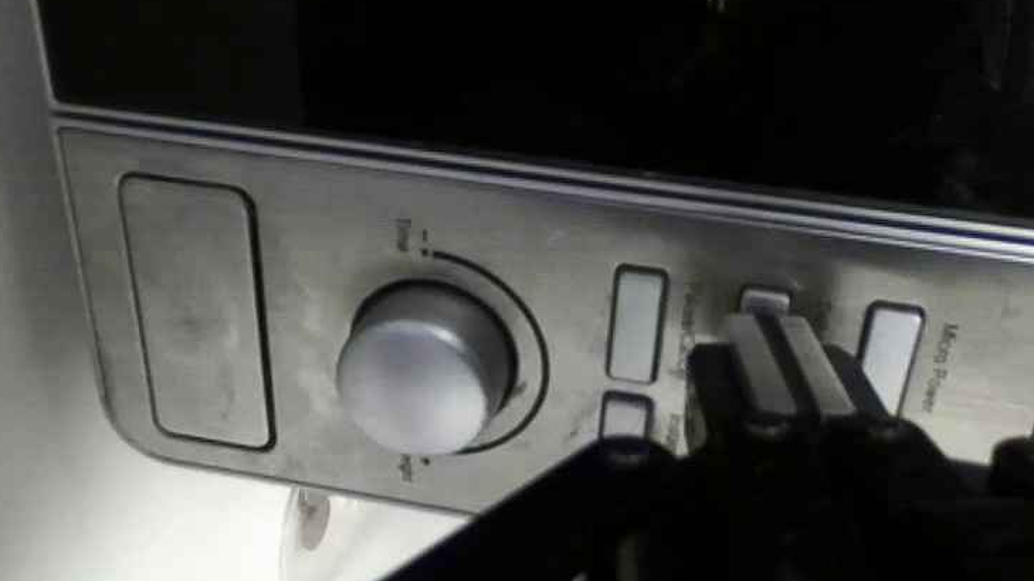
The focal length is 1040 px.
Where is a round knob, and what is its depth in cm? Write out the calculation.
Position in the image: (426, 356)
Opposite edges: (391, 448), (460, 291)
Apparent span = √((460 - 391)² + (448 - 291)²) = 171 px
Actual span ≈ 3.4 cm
Depth = focal length × actual span / apparent span = 1040 × 3.4 / 171 = 20.7 cm
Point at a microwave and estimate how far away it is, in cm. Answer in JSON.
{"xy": [955, 54], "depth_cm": 15.7}
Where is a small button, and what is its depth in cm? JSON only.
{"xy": [627, 408], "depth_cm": 19.6}
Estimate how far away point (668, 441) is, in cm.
19.8
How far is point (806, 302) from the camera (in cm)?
17.9
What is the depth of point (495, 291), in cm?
19.3
